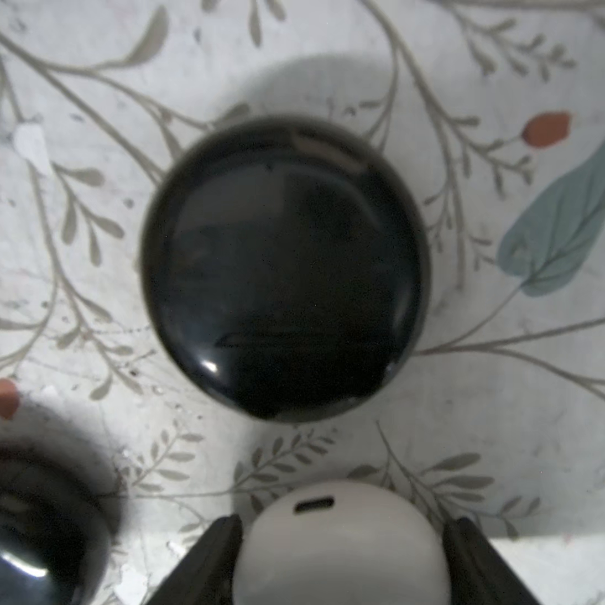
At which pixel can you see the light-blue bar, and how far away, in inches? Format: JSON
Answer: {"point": null, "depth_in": null}
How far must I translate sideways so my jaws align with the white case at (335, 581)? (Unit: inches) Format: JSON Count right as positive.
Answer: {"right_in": -0.1}
